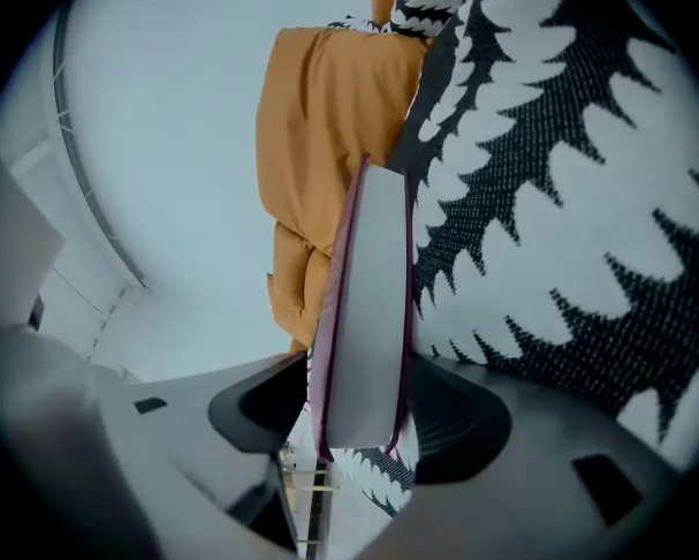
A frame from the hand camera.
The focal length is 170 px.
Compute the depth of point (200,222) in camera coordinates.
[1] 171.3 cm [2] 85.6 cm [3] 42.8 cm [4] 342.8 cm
2
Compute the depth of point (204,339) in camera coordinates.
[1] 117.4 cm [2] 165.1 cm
2
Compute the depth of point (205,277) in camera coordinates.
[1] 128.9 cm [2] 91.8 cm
1
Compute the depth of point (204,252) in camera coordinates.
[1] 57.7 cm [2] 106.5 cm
2
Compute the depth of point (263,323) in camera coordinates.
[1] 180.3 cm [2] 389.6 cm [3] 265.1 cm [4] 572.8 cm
1
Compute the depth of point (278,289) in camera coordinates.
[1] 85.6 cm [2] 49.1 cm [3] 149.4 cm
1
